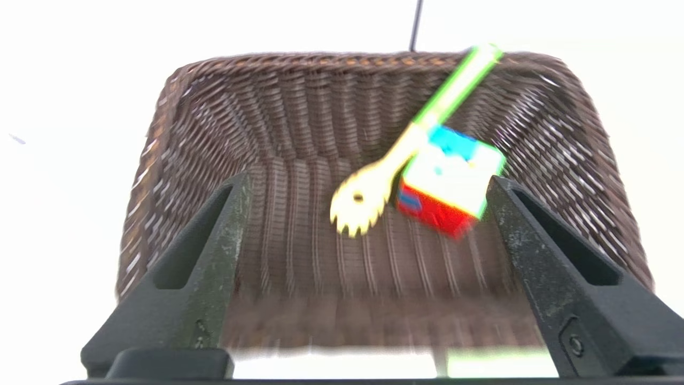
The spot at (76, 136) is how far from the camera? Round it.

14 inches.

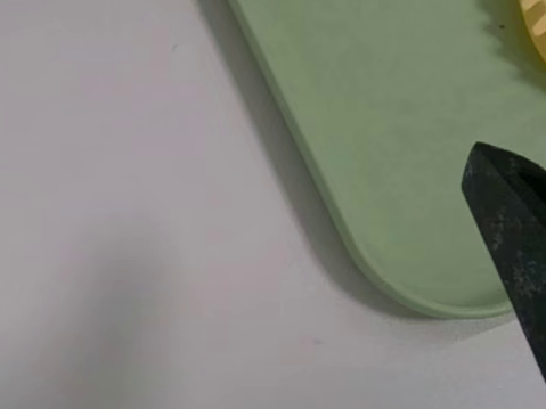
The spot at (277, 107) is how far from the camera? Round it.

10 inches.

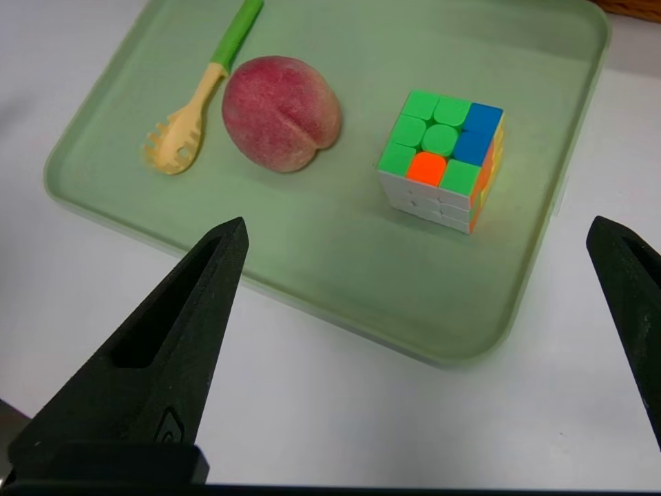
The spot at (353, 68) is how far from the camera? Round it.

13 inches.

